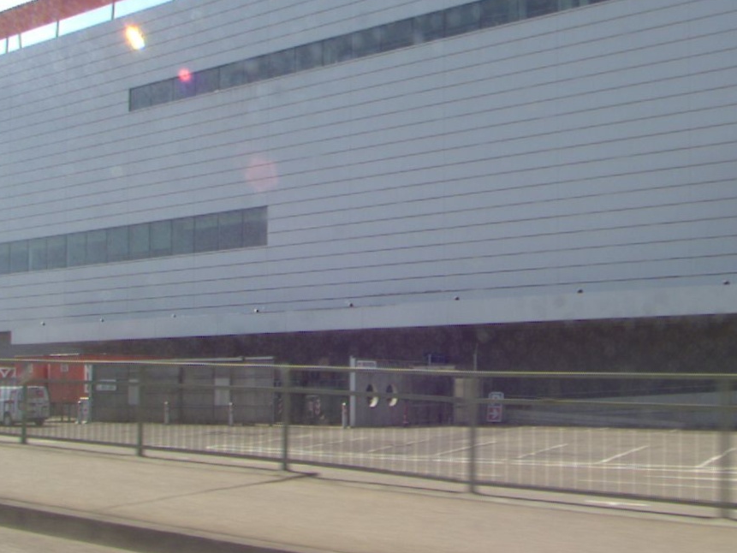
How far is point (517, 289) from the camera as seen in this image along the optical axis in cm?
4456

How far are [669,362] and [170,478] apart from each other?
117ft

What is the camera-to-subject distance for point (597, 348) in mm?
42488

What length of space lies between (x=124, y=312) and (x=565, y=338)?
1282 inches

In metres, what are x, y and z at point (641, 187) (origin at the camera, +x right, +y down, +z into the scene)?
(13.53, -4.18, 41.61)

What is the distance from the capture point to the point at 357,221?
50.7m

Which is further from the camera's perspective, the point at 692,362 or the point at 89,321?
the point at 89,321

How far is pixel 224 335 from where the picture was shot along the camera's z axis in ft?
162

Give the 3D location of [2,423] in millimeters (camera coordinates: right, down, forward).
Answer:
(-5605, 2182, 13056)

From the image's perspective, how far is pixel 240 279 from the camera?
55147 mm

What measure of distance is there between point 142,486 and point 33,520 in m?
1.33

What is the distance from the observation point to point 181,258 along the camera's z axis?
58207 mm

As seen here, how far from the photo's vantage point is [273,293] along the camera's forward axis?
53576 mm

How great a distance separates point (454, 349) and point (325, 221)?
11.5m

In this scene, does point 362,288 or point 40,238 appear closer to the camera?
point 362,288

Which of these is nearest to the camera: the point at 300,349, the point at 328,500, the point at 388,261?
the point at 328,500

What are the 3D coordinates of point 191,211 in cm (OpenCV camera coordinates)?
(-1187, -410, 5812)

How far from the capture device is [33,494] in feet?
26.9

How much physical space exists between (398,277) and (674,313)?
17.6 metres

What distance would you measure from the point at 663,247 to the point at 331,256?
19.8 meters

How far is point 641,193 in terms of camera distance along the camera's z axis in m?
41.6

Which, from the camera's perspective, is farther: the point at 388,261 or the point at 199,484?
the point at 388,261

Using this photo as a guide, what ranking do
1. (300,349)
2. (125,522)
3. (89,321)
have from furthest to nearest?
(89,321), (300,349), (125,522)
